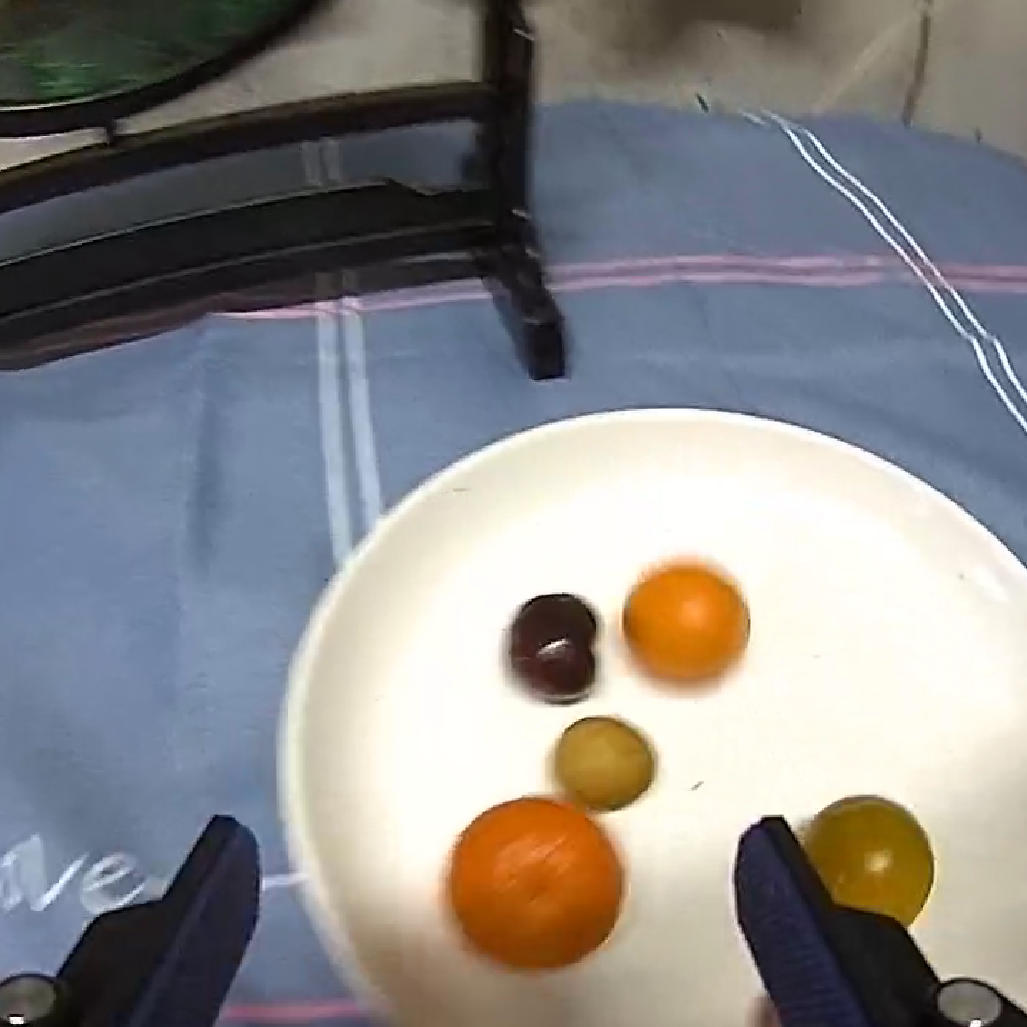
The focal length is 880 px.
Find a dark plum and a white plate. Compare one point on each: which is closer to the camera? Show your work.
Dark plum: at (552, 645), depth ≈ 25.6 cm
White plate: at (853, 552), depth ≈ 29.7 cm
Depths: 25.6 < 29.7
Answer: dark plum
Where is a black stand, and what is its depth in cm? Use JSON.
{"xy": [152, 266], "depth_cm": 35.9}
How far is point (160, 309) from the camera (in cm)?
39.9
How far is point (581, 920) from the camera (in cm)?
20.0
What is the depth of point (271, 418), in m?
0.354
